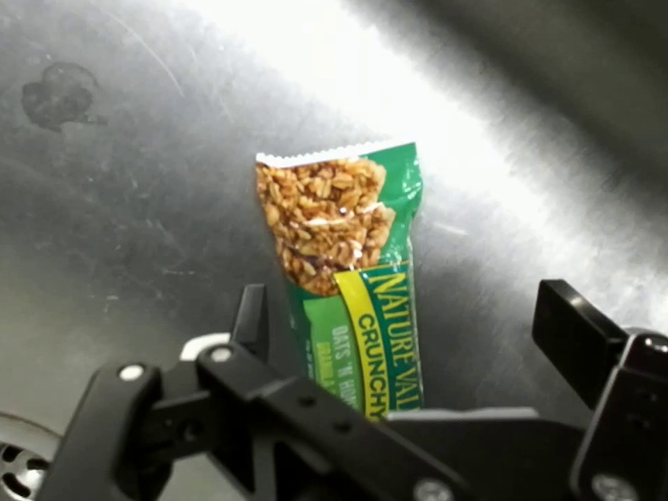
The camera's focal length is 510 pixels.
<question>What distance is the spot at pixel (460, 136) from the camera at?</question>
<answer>about 17.5 centimeters</answer>
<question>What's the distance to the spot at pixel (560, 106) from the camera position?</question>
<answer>about 17.5 centimeters</answer>
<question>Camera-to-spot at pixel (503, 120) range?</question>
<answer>about 17.5 centimeters</answer>
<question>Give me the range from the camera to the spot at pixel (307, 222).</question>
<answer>about 16.2 centimeters</answer>
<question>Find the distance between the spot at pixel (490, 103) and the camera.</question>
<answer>about 17.3 centimeters</answer>
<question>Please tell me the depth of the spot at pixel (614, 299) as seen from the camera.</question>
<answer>about 19.4 centimeters</answer>
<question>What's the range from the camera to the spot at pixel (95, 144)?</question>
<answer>about 16.3 centimeters</answer>
